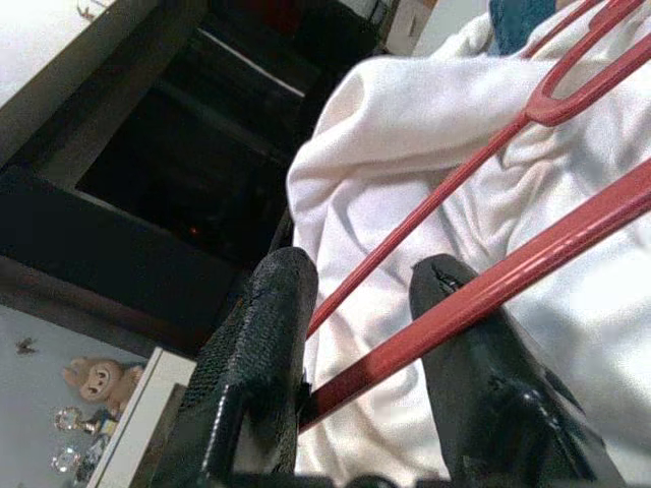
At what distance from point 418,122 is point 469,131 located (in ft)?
0.067

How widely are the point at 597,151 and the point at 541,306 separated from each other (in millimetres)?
56

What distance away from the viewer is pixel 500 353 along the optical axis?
0.062 metres

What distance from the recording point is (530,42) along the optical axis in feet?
0.655

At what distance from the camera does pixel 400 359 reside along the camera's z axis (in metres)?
0.070

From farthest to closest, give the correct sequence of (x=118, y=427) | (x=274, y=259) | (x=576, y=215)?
(x=118, y=427) > (x=274, y=259) > (x=576, y=215)

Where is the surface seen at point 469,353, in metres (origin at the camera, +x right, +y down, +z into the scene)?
(0.022, 0.017, 0.065)

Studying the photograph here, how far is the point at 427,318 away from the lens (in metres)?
0.069

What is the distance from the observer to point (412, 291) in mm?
103

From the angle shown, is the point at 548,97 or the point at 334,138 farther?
the point at 334,138

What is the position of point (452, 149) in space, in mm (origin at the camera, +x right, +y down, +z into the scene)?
(50, -41, 169)

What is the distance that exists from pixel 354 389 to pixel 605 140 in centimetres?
11.4

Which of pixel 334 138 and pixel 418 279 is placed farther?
pixel 334 138

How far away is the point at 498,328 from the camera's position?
0.066 metres

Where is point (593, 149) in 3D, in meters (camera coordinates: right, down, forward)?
(0.085, -0.032, 0.131)

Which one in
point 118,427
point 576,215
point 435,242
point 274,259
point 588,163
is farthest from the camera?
point 118,427

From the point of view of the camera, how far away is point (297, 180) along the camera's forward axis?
204mm

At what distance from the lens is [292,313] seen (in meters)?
0.073

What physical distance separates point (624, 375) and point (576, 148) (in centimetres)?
7.9

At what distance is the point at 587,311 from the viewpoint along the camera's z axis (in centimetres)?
10.3

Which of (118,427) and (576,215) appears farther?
(118,427)

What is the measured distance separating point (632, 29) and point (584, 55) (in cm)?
2.5
